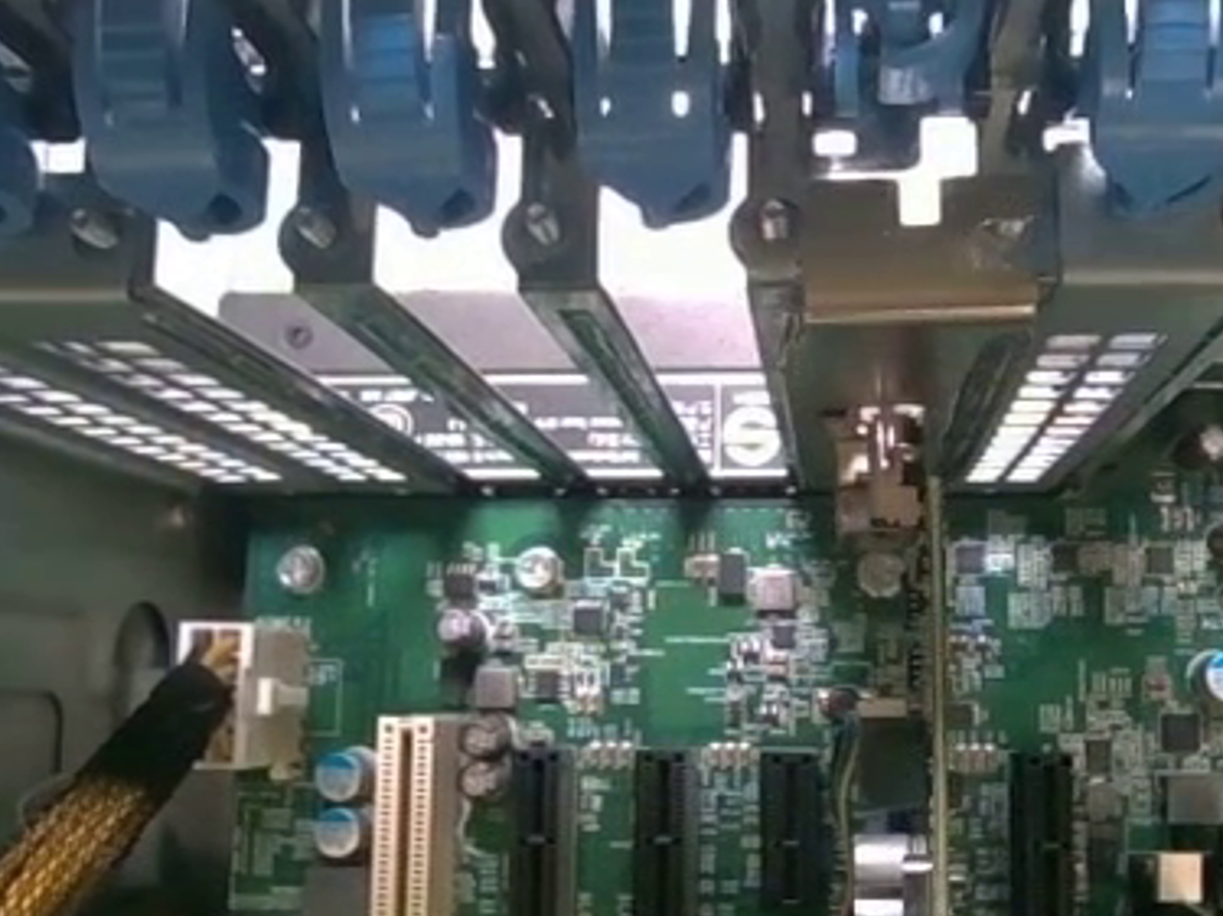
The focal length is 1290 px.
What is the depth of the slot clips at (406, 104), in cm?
9.9
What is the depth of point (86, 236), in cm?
11.4
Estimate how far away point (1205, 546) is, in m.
0.22
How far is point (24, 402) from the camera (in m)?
0.15
